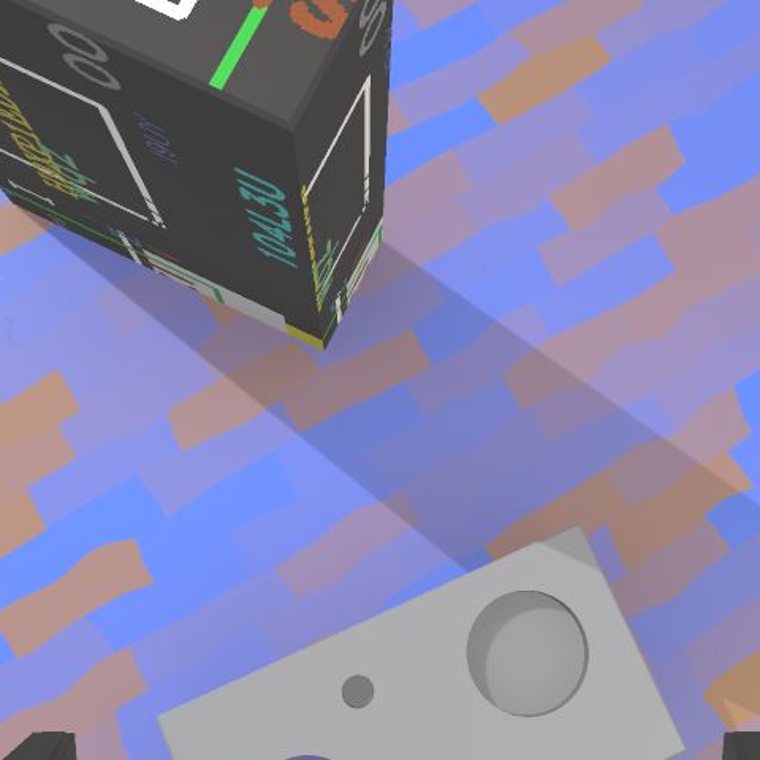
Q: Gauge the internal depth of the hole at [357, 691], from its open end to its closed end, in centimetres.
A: 0.5
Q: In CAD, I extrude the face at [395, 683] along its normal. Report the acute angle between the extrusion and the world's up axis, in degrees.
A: 0
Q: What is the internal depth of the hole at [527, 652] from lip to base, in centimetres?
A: 0.4
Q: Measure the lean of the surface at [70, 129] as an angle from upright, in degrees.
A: 0
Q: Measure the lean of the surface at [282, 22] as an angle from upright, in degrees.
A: 90
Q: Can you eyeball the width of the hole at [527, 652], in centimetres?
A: 2.3
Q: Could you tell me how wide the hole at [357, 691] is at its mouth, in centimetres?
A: 0.6
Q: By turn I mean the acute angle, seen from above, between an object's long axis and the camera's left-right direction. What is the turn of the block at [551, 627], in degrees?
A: 24
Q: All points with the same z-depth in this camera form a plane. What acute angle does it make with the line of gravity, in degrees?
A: 77
